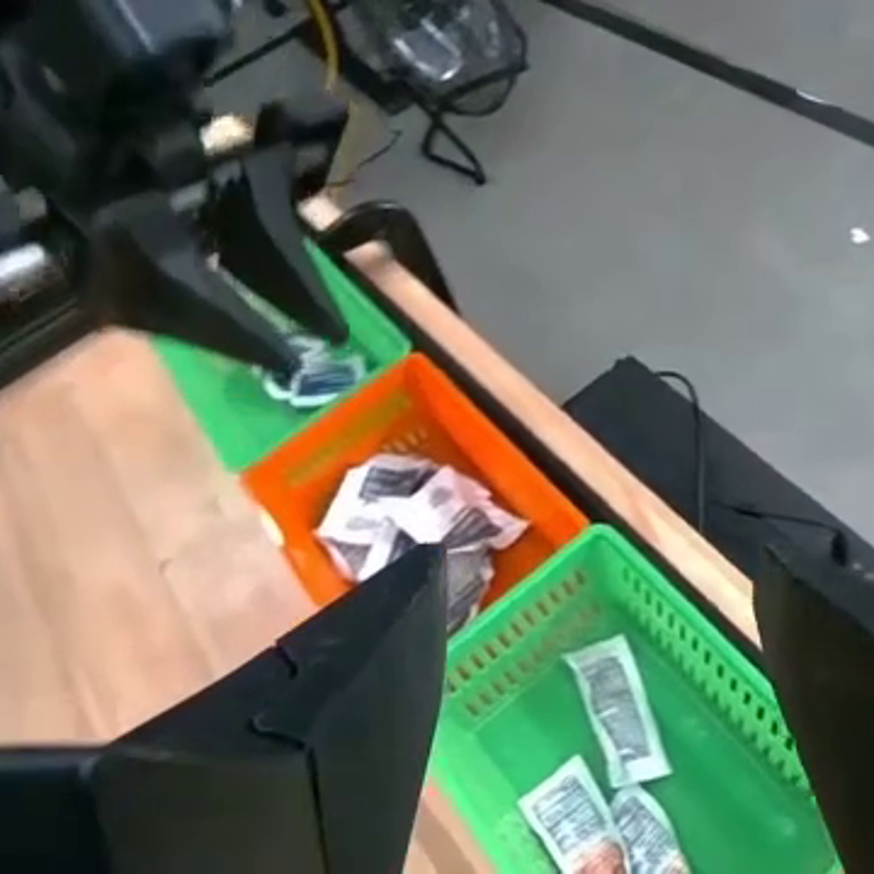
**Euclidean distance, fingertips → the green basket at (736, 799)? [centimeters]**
The gap is 24.2 cm.

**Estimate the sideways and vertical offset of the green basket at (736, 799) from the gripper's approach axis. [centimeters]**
Move the gripper 6.6 cm to the right and 18.5 cm down.

